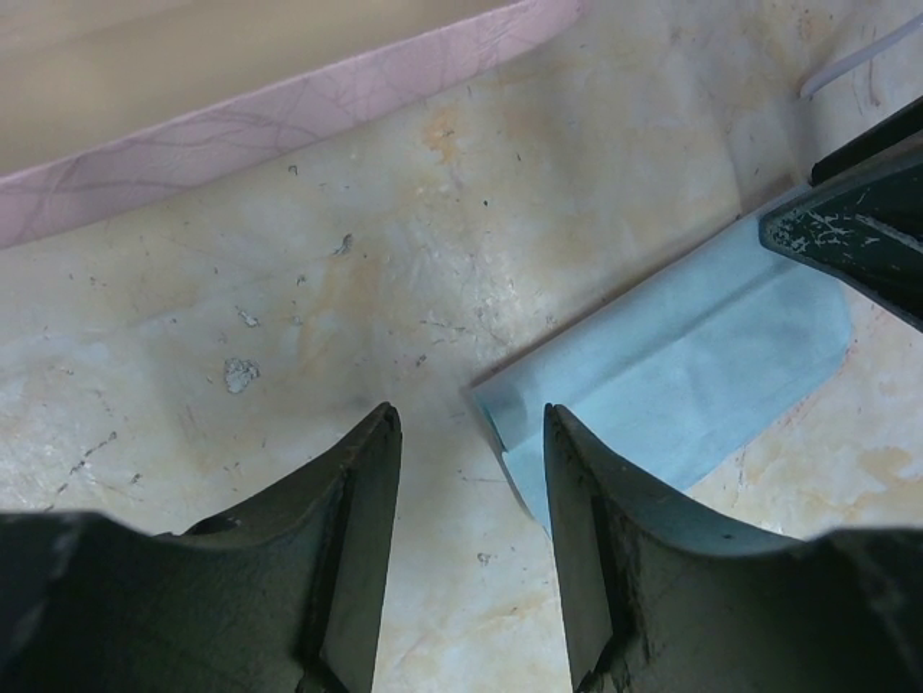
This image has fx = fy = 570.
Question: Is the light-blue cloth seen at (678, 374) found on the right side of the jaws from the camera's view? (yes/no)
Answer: Yes

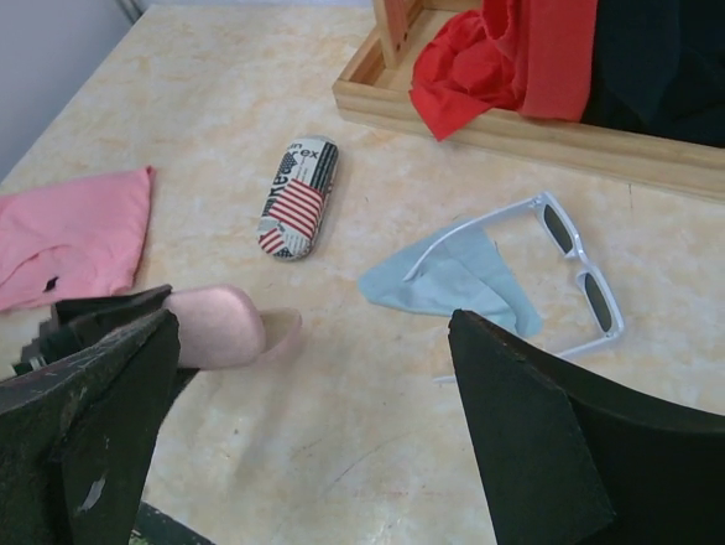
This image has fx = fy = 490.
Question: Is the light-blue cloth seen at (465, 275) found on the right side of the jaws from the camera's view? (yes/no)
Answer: Yes

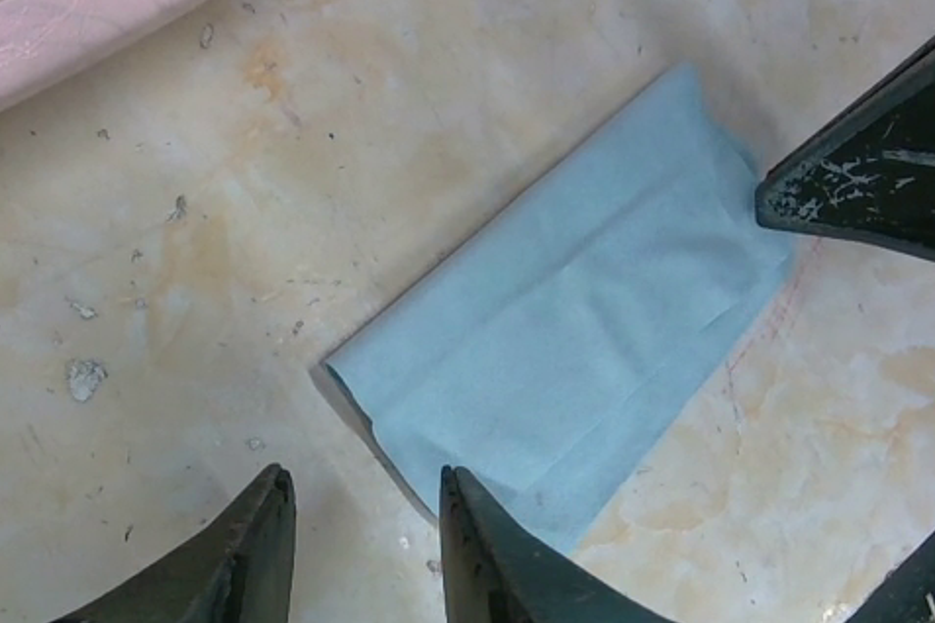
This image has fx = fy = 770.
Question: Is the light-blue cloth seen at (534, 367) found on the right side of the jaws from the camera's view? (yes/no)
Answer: Yes

